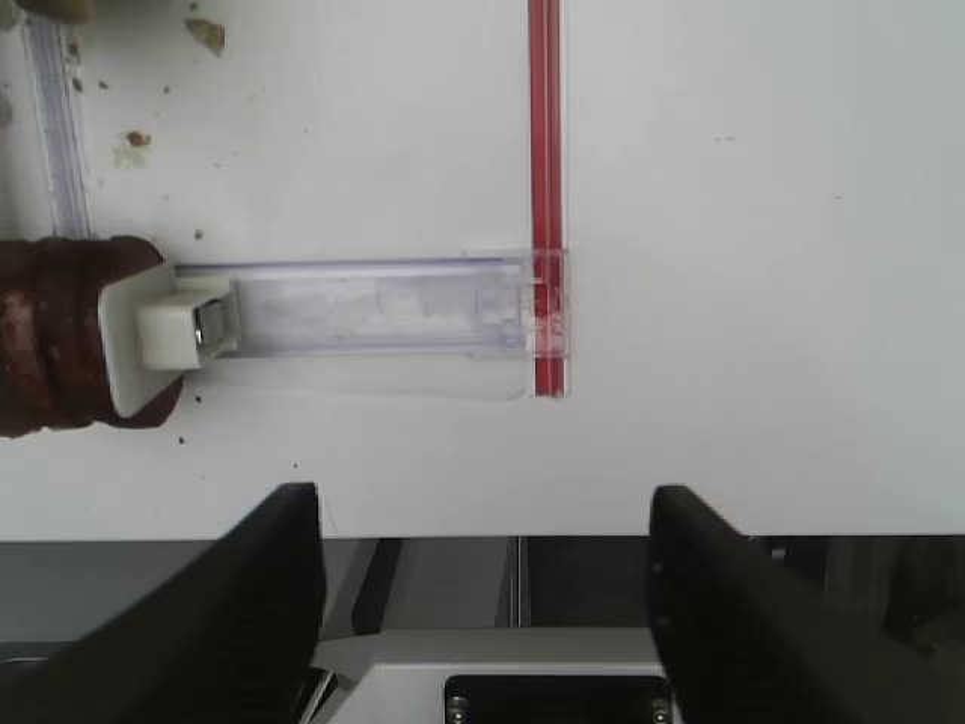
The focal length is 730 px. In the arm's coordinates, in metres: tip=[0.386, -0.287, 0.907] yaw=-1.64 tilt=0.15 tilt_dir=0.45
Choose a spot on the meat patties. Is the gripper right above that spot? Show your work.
Meat patties: pixel (47, 331)
Going straight down, the gripper lands at: (513, 329)
Error right in the image ~ -0.130 m
Error up in the image ~ 0.011 m
Image right, in the arm's axes = (cos(yaw), sin(yaw)) = (cos(-1.64), sin(-1.64)) = (-0.069, -0.998)
Image up, in the arm's axes = (-sin(yaw), cos(yaw)) = (0.998, -0.069)
Move = error right * image right + error up * image up = -0.130 * (-0.069, -0.998) + 0.011 * (0.998, -0.069) = (0.020, 0.129) m
Goal = tip + move = (0.386, -0.287) + (0.020, 0.129) = (0.406, -0.158) m
Length of the move = sqrt(0.020**2 + 0.129**2) = 0.131 m
Lined up (within 0.02 m)? 0.131 >= 0.02, so no
